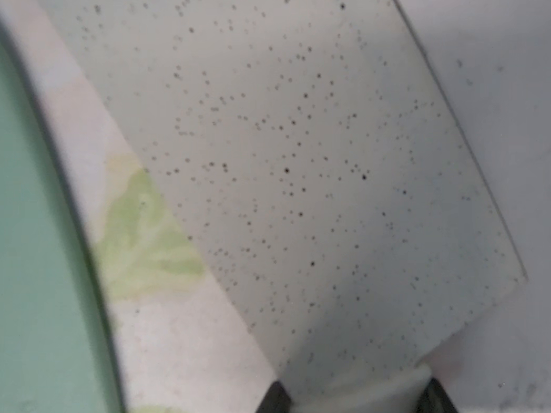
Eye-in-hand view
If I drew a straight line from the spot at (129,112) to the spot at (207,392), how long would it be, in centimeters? 7.2 cm
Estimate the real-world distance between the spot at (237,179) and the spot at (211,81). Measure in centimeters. 2.2 cm
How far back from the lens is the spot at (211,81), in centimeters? 8.4 cm
